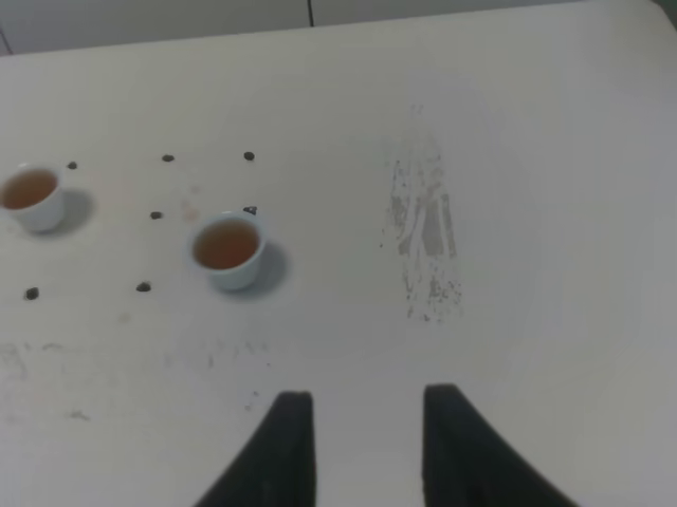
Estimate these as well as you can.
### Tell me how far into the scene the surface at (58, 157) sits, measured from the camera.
590 millimetres from the camera.

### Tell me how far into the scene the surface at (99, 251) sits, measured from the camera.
505 millimetres from the camera.

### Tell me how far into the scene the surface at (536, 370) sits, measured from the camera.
395 millimetres from the camera.

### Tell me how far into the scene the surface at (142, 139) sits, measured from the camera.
596 millimetres from the camera.

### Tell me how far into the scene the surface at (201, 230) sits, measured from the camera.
446 millimetres from the camera.

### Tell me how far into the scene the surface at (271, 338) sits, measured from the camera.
433 millimetres from the camera.

